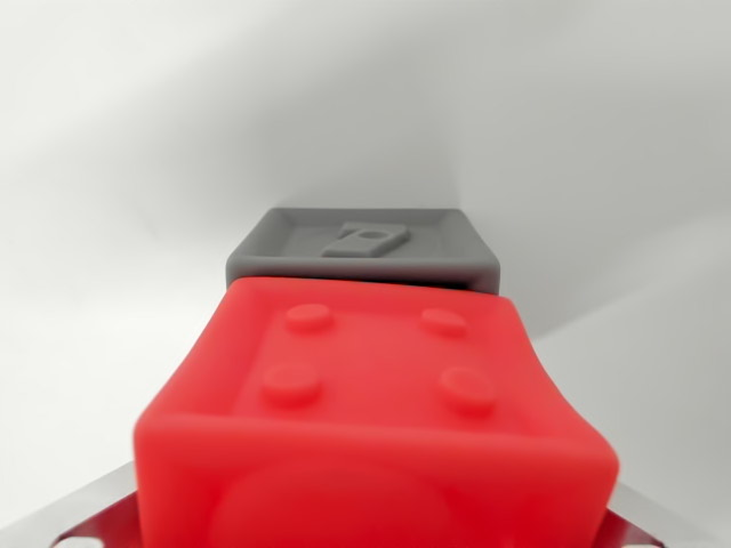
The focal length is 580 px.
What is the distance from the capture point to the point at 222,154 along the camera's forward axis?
158mm

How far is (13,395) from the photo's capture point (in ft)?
0.591

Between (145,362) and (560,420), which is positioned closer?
(560,420)

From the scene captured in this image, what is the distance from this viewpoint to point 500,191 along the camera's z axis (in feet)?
0.526

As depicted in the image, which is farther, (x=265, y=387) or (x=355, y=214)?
(x=355, y=214)

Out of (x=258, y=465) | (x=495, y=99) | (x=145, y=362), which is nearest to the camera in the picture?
(x=258, y=465)

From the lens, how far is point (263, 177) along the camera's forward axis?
159 millimetres

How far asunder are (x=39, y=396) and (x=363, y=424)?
0.153m

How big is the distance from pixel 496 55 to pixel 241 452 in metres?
0.123

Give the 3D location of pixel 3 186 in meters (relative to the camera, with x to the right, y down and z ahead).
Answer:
(-0.102, -0.025, 0.161)

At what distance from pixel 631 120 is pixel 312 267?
9.8 cm

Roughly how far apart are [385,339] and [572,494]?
33 millimetres

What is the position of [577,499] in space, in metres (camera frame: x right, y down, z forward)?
(0.024, 0.026, 0.069)

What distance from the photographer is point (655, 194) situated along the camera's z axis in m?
0.161

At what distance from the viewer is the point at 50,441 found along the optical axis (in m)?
0.185

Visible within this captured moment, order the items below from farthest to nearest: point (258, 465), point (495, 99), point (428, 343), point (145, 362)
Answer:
point (145, 362), point (495, 99), point (428, 343), point (258, 465)

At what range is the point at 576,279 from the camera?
0.551 ft

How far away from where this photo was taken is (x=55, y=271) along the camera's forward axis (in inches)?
6.61

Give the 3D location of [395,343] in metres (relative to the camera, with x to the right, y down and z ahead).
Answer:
(0.003, 0.010, 0.087)

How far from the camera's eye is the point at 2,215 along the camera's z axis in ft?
0.534

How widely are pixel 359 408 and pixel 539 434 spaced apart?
2.2 cm

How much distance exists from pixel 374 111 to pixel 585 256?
0.072 meters
